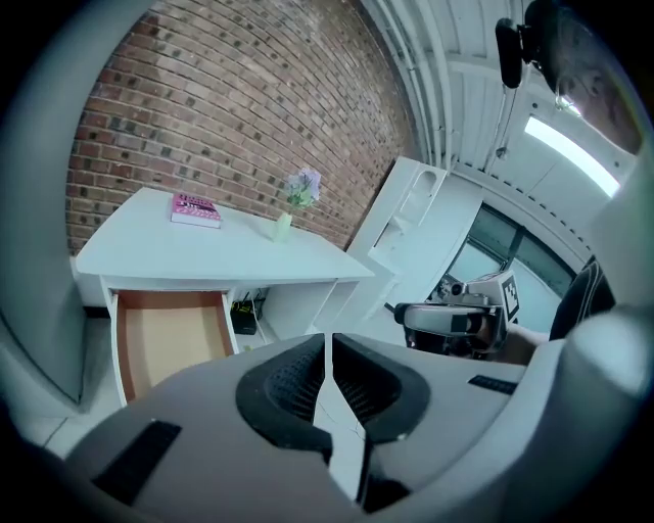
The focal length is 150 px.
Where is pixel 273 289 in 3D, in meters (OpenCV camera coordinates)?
(-0.419, 0.246, 1.167)

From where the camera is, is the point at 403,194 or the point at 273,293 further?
the point at 403,194

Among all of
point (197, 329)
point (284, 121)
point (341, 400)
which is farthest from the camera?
point (341, 400)

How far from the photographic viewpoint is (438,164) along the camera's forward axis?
1991mm

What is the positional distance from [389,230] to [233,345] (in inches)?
94.87

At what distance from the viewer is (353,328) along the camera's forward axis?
166.0 cm

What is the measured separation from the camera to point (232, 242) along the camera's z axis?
0.440 metres

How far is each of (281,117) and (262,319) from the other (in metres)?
1.437

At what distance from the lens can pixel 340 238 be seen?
5.771ft

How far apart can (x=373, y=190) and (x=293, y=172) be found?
1.100 meters

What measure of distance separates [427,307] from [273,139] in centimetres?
100.8

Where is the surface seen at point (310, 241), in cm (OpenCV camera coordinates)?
(-10.5, -10.9, 98.3)

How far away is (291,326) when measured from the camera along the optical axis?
1.014m

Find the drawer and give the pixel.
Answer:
(169,342)

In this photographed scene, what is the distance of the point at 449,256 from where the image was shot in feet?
7.312

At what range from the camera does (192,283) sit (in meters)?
0.302

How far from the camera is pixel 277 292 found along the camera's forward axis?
3.708ft
